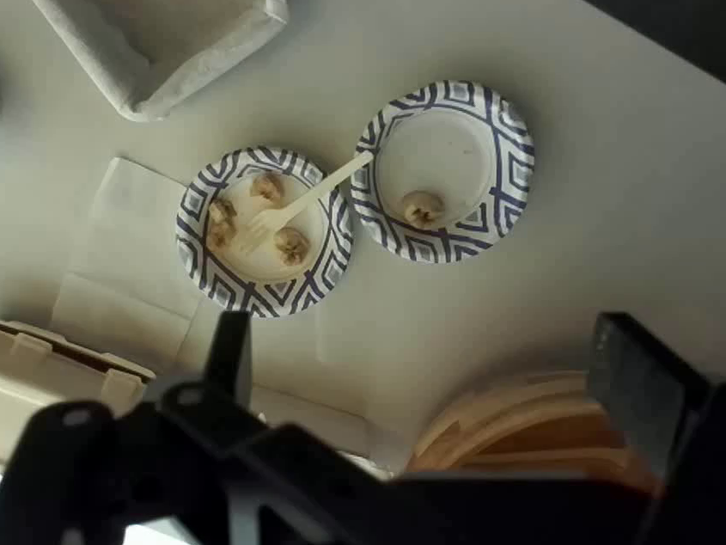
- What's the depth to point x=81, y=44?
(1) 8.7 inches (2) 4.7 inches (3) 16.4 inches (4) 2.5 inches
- 3
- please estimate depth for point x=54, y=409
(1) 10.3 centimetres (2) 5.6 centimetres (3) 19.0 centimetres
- 1
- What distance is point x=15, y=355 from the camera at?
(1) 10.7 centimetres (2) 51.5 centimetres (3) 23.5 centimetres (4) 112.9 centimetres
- 2
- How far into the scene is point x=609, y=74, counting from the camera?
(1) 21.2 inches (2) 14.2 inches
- 1
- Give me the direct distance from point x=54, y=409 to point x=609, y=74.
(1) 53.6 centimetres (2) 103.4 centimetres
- 1
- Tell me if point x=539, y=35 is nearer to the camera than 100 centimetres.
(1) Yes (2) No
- 1
